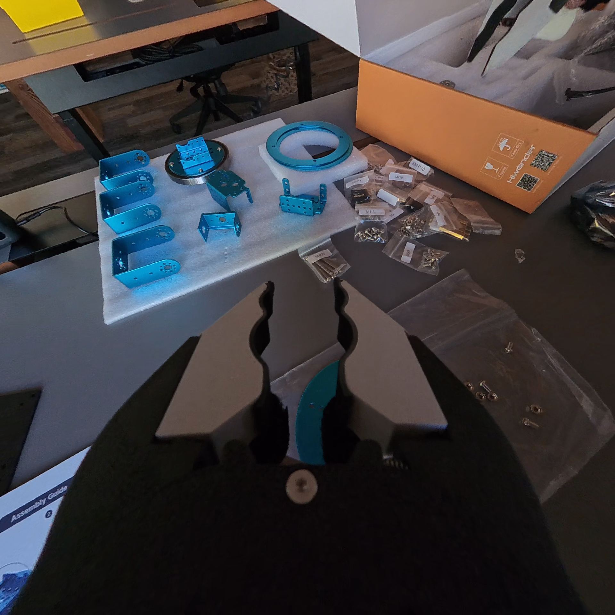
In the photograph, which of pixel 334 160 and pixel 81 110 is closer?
pixel 334 160

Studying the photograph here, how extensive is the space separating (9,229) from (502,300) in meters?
0.59

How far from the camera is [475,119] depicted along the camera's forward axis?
28.4 cm

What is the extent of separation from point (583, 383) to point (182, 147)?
528 millimetres

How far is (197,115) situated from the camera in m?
1.92

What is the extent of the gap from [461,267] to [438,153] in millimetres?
170

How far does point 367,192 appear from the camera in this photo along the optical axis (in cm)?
33.0

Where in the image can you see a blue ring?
(309, 146)

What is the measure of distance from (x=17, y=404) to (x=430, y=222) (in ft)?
1.50

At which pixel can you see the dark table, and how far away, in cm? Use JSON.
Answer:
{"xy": [50, 332], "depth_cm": 27.8}

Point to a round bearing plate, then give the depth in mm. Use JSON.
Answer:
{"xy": [219, 156], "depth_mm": 370}

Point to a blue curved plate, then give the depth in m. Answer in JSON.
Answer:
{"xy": [314, 412], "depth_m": 0.219}

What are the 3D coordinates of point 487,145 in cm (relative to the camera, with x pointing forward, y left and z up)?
(28.9, -20.2, 18.1)

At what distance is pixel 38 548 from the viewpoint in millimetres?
189

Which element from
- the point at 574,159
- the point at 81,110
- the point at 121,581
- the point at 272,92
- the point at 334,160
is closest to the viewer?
the point at 121,581

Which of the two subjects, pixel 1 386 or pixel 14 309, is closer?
pixel 1 386

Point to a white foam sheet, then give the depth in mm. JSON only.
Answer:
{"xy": [186, 266], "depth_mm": 302}

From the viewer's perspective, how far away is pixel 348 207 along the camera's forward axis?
0.33 m

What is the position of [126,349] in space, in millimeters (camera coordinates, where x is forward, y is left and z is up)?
(262, 184, -43)

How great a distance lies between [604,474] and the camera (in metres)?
0.18

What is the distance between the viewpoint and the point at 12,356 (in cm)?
26.8

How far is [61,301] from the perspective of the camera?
0.975 ft

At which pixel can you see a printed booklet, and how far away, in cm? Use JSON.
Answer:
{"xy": [30, 519], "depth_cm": 19.8}
